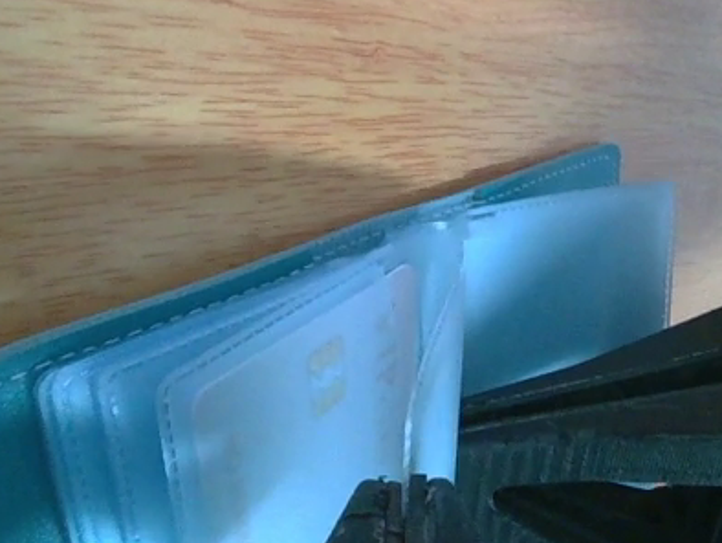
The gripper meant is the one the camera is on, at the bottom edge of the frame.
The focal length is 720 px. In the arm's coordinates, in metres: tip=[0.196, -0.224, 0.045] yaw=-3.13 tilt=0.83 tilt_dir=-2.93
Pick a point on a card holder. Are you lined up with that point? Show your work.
Card holder: at (85, 452)
Where the gripper would land if it went straight down: (280, 443)
Error right in the image ≈ -0.028 m
Error up in the image ≈ 0.008 m
Image right, in the arm's axes = (cos(yaw), sin(yaw)) = (cos(-3.13), sin(-3.13)) = (-1.000, -0.012)
Image up, in the arm's axes = (-sin(yaw), cos(yaw)) = (0.012, -1.000)
Move = error right × image right + error up × image up = -0.028 × (-1.000, -0.012) + 0.008 × (0.012, -1.000) = (0.028, -0.008) m
Target = tip + move = (0.196, -0.224) + (0.028, -0.008) = (0.224, -0.232) m
Distance to move = √(0.028² + (-0.008)²) = 0.029 m
Lined up (within 0.02 m)? 0.029 ≥ 0.02, so no
